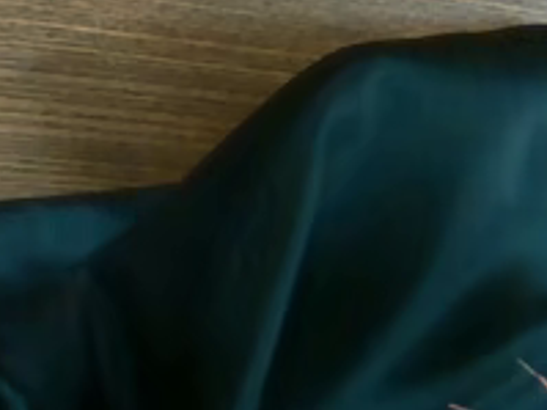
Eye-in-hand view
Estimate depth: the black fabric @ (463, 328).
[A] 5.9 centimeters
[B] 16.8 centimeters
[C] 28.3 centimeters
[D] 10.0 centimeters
[B] 16.8 centimeters
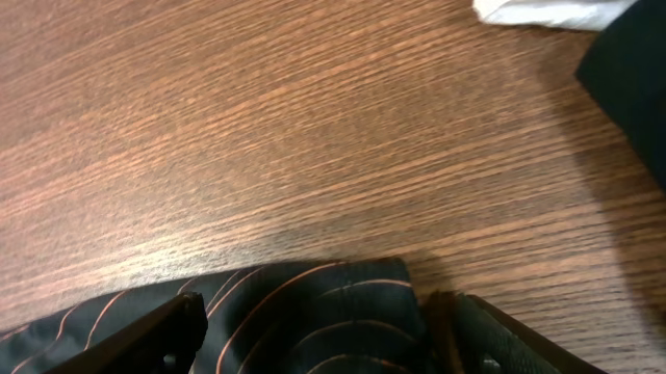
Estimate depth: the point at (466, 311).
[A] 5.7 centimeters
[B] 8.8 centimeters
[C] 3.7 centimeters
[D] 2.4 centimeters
[B] 8.8 centimeters
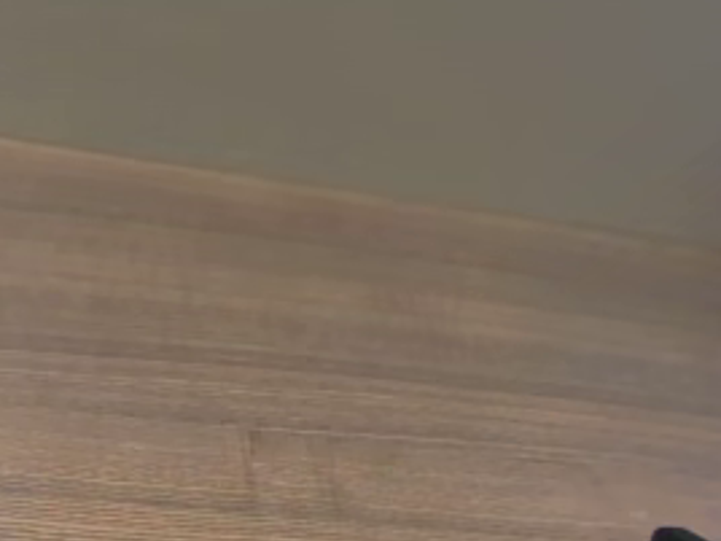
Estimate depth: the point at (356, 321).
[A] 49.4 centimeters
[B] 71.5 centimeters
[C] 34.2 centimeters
[A] 49.4 centimeters
